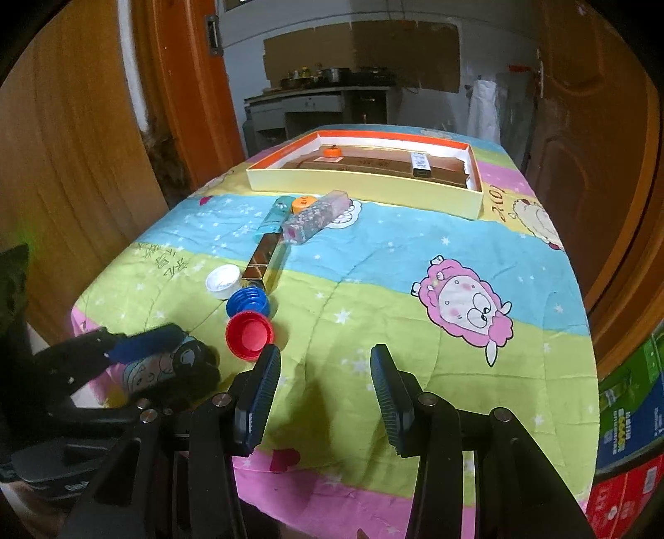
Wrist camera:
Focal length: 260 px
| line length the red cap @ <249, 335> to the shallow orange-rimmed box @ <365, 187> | 20.2cm |
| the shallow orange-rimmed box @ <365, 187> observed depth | 26.8cm |
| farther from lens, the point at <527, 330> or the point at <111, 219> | the point at <111, 219> |
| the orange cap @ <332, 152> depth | 38.1cm |
